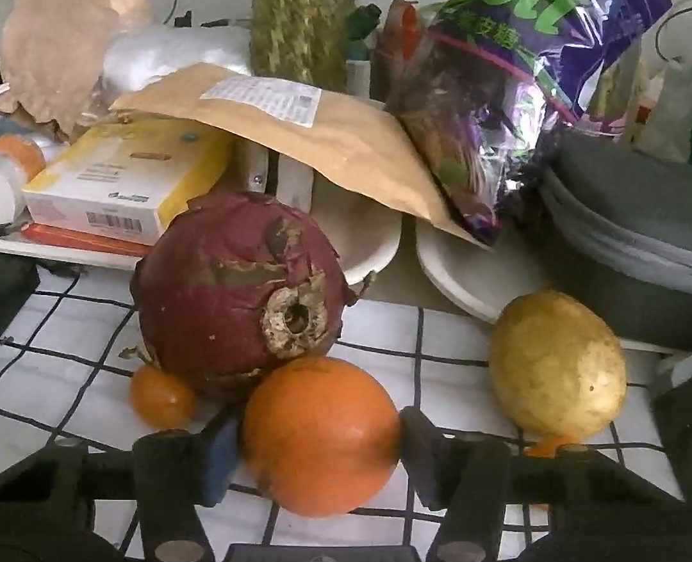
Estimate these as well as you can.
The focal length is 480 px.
<question>Is the dark red dragon fruit at (239, 303) nearer the camera than the purple bag at (534, 65), or is it the reverse?</question>
<answer>dark red dragon fruit</answer>
<question>Straight-line distance, the large orange at (321, 434) to the yellow fruit at (558, 363)? (in m) Just the number.</question>
<answer>0.093</answer>
<question>I'm wondering how far the small orange fruit at (162, 397) is from the purple bag at (534, 65). (in m) Just the number.</question>
<answer>0.239</answer>
<question>Tell me: the large orange at (321, 434) or the yellow fruit at (558, 363), which is nearer the camera?</question>
<answer>large orange</answer>
<question>How far into the scene is the small orange fruit at (162, 397), counting from the camera? (in m) Just the number.</question>
<answer>0.163</answer>
